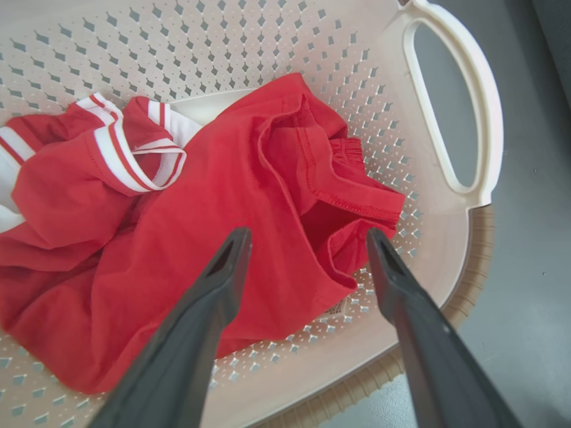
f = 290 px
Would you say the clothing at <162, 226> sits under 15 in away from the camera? Yes.
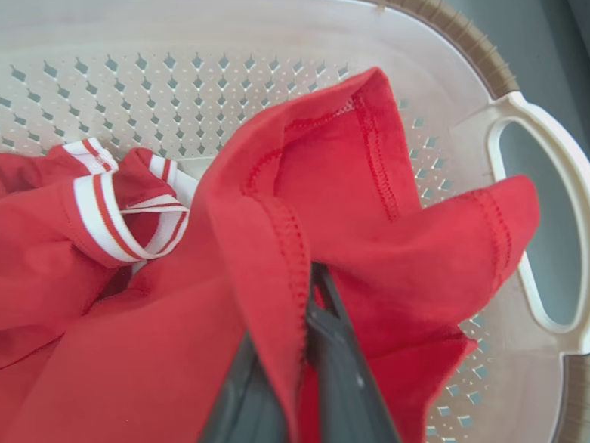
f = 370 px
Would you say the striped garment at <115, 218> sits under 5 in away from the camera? No.
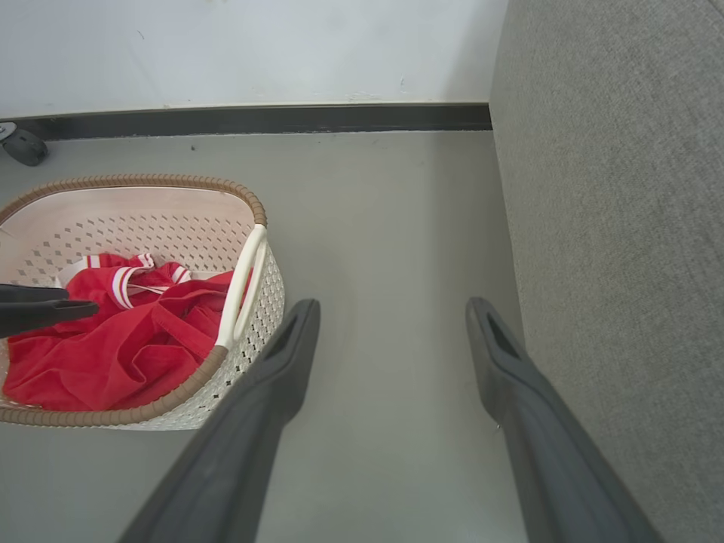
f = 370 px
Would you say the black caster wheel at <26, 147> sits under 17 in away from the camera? No.
